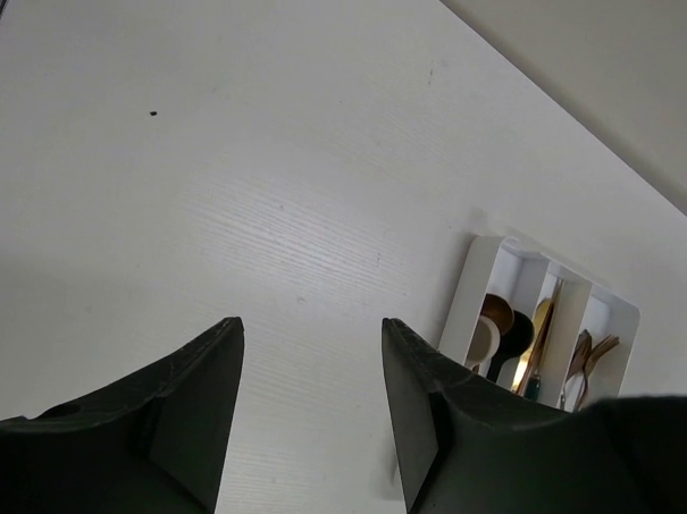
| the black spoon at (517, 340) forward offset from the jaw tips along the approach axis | 0.142 m. |
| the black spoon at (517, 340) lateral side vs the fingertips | Right. |
